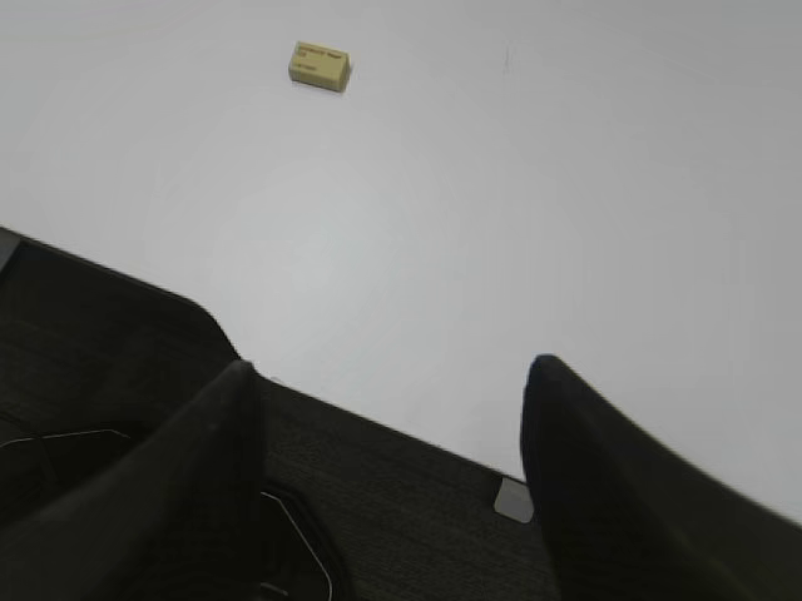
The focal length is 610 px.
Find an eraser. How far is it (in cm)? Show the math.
Pixel: (316, 65)
Opposite edges: (291, 59), (349, 74)
Size in the image = sqrt((349 - 291)**2 + (74 - 59)**2) = 60 px
True size ~ 3.5 cm
Distance from the camera = focal length * true size / size in the image = 610 * 3.5 / 60 = 35.6 cm
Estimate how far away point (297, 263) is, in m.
0.33
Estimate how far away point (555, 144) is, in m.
0.36
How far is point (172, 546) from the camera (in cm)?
7.4
